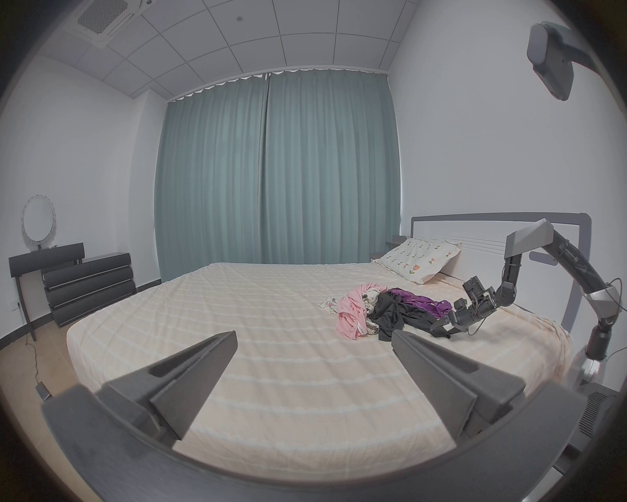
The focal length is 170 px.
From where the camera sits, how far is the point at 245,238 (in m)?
1.936

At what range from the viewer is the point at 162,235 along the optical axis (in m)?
1.958

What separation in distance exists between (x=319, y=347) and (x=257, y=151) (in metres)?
2.076

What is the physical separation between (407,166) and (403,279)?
4.274 feet

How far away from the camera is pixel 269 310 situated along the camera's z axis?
704mm

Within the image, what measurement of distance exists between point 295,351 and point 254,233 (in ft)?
5.461

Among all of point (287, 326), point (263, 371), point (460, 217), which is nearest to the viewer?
point (263, 371)

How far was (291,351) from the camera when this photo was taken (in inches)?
17.80

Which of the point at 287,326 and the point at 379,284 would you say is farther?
the point at 379,284

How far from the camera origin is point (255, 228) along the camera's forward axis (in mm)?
1907

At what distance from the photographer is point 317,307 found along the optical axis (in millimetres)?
730

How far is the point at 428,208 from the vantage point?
1277 mm

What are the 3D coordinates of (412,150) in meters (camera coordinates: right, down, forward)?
(1.025, -1.024, 1.416)

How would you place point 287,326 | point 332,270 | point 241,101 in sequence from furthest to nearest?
point 241,101
point 332,270
point 287,326

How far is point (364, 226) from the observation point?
1.908 meters

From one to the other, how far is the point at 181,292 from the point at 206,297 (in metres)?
0.196

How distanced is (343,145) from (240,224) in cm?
151.4

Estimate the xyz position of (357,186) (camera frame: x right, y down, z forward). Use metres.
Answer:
(0.507, -0.731, 1.821)

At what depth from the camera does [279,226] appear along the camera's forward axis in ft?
6.254

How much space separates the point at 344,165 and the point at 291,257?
1.222 metres

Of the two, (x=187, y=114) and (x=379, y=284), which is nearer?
(x=379, y=284)

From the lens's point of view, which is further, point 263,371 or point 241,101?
point 241,101

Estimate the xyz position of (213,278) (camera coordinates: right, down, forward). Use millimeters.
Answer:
(-727, 205, 1127)
